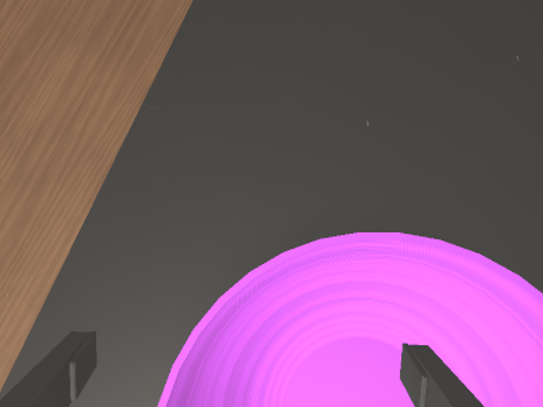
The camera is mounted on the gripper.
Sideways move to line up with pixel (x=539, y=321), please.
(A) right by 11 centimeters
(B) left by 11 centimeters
(A) right by 11 centimeters
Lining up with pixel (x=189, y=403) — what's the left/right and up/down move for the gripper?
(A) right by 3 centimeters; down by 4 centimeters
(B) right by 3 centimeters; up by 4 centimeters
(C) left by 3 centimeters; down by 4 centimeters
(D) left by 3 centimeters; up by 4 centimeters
(C) left by 3 centimeters; down by 4 centimeters
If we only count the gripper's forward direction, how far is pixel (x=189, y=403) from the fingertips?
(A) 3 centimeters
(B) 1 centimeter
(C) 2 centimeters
(A) 3 centimeters
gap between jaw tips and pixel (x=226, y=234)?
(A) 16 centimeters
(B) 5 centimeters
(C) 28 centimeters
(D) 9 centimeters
(D) 9 centimeters
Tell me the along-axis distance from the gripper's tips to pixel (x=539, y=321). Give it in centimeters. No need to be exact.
3 centimeters
